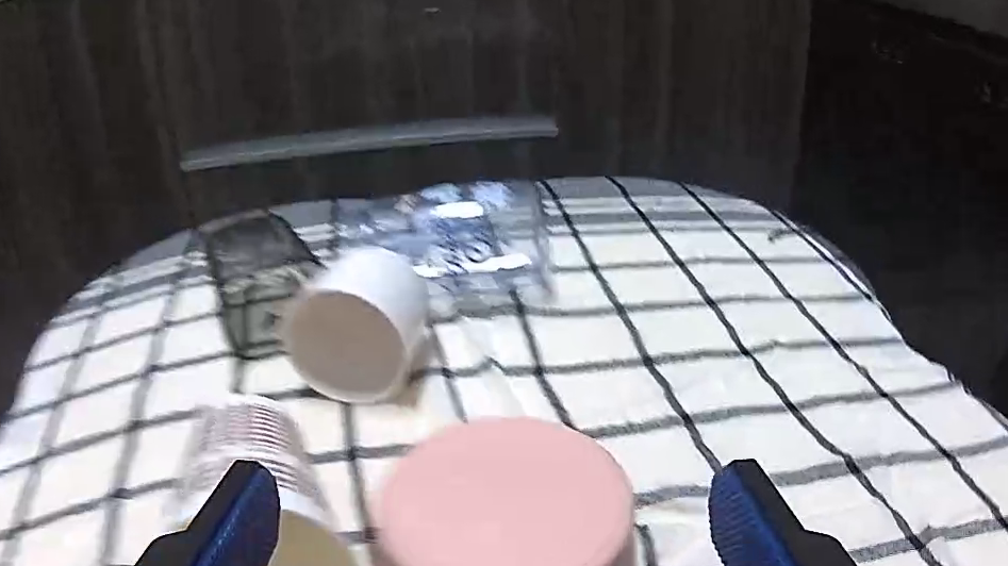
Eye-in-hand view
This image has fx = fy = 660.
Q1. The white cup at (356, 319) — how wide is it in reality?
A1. 6.5 cm

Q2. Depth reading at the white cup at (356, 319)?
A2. 31.2 cm

